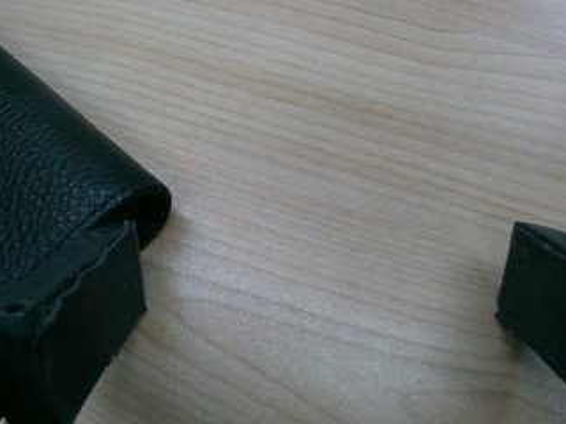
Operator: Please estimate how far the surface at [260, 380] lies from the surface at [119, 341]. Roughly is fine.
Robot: about 3 centimeters
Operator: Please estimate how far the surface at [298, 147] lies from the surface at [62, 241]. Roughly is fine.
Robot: about 7 centimeters
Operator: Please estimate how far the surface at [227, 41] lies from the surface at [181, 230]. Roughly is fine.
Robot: about 8 centimeters
